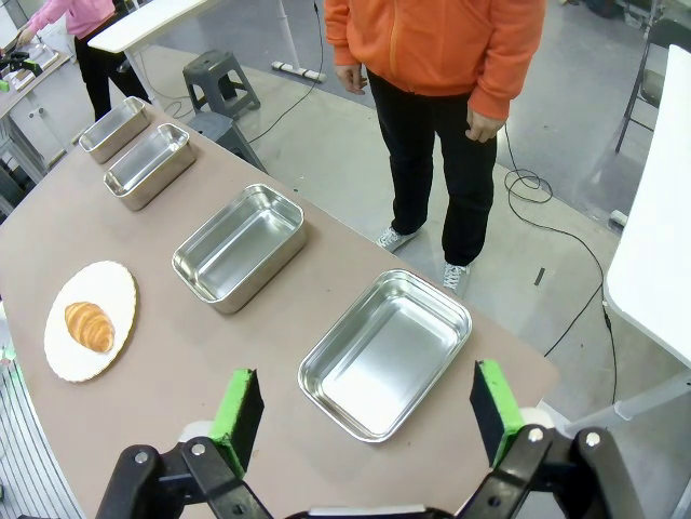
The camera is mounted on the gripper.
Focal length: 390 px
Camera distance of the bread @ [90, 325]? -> 50.8 cm
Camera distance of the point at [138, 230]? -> 65.0 cm
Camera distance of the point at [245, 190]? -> 57.2 cm
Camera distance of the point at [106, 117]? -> 83.6 cm
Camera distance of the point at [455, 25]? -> 59.1 cm
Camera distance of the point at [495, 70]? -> 65.1 cm
